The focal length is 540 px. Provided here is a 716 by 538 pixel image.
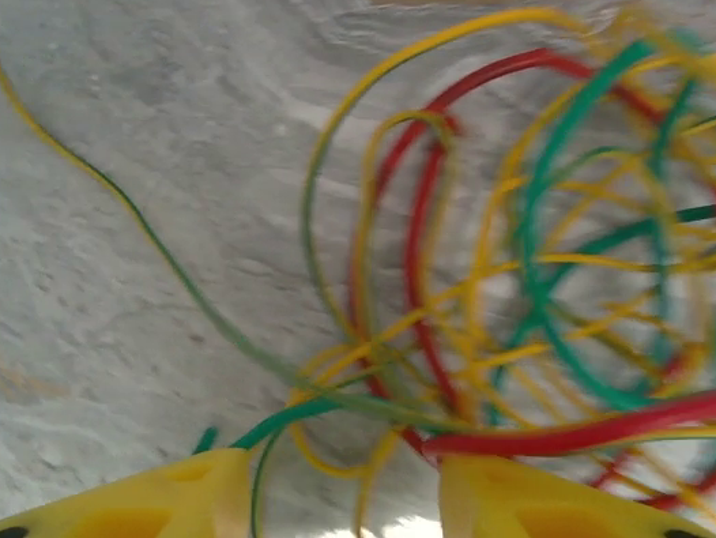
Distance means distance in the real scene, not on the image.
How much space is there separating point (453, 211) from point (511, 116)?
0.026m

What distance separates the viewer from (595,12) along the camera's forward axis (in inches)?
4.98

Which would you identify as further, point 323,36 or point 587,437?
point 323,36

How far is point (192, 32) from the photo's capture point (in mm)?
114

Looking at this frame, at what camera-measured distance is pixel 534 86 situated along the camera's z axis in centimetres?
12.4

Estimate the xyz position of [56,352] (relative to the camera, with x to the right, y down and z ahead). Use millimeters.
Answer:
(-64, 18, 110)

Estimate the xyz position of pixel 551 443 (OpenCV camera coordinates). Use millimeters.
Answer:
(28, 25, 77)

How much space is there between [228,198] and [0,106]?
2.02 inches

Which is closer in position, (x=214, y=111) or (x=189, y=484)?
(x=189, y=484)

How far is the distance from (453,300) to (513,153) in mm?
36

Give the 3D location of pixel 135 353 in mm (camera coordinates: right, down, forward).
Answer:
(-48, 18, 112)

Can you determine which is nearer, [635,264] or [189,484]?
[189,484]

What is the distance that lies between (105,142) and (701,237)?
138mm

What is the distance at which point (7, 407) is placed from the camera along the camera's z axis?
0.109 m

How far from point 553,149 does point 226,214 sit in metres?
0.076

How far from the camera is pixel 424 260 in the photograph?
120 mm

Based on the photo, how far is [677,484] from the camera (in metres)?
0.128

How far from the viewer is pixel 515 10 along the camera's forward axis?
124 millimetres

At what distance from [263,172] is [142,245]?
0.100 feet

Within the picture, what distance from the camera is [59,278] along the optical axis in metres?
0.110

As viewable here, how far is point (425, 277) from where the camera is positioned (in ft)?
0.395
